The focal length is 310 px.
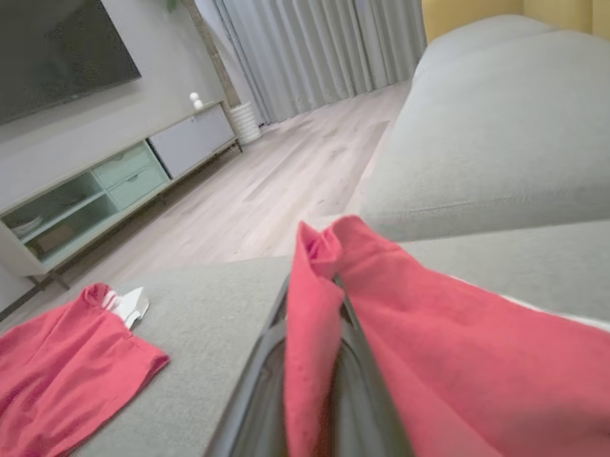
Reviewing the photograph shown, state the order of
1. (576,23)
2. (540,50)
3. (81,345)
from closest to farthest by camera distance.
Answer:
1. (81,345)
2. (540,50)
3. (576,23)

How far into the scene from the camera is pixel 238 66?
3.650m

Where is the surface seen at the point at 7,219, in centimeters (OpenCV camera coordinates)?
(-158.5, -4.8, 164.5)

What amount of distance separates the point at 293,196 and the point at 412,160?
1.094m

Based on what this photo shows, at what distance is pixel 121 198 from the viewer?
1.969 meters

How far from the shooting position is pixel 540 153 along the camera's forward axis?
1.361 feet

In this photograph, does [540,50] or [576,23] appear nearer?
[540,50]

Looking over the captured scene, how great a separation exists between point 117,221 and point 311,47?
101.01 inches

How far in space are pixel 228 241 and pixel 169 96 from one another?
6.553 ft

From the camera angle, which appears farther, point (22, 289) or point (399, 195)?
point (22, 289)

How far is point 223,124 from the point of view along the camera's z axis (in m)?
2.842

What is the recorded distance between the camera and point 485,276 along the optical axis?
244 millimetres

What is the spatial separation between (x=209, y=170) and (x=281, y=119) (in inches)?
51.89

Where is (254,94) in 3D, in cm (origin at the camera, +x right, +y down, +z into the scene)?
(-58.6, -154.8, 377.3)

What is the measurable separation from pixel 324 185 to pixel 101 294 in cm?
127.7

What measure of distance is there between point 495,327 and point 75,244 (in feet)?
6.947

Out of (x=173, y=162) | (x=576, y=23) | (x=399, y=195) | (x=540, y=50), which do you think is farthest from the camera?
(x=173, y=162)

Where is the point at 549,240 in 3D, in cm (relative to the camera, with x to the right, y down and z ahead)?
(20.9, 1.0, 26.2)

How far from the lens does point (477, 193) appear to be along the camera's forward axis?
42.7 centimetres

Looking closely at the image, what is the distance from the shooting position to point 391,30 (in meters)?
2.994

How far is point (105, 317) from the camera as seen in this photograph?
1.239ft

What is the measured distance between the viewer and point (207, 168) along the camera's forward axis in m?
2.998

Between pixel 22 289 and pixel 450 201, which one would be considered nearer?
pixel 450 201
